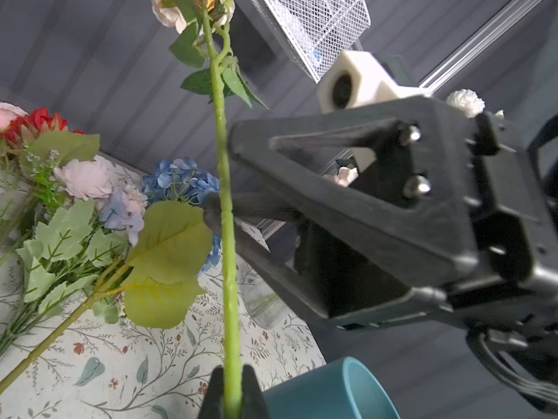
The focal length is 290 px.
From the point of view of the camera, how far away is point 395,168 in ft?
0.40

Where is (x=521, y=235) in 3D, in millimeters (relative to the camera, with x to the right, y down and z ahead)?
(77, 8, 108)

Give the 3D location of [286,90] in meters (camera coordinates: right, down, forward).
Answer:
(0.010, -0.238, 0.639)

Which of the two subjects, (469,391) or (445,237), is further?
(469,391)

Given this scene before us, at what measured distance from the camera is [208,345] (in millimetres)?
411

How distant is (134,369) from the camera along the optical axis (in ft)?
0.97

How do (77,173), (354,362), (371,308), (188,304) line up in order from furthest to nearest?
(188,304)
(77,173)
(354,362)
(371,308)

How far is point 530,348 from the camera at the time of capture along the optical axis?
0.14 metres

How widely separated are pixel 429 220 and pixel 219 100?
10.7 centimetres

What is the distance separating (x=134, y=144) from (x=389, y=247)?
570mm

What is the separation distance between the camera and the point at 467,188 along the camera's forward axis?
117mm

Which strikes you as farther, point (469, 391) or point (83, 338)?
point (469, 391)

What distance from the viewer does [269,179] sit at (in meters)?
0.10

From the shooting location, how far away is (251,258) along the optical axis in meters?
0.14

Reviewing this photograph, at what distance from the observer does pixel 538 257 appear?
0.10m

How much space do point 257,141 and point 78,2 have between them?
448 millimetres

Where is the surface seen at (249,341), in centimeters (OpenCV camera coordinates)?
(-5.5, 22.0, 50.2)

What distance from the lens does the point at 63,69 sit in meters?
0.40

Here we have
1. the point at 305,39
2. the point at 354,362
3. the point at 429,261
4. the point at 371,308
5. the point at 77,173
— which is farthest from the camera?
the point at 305,39

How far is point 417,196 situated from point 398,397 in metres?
0.71

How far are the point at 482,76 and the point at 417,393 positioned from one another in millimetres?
692

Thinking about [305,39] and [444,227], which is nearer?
[444,227]

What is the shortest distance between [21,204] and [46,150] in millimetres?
63
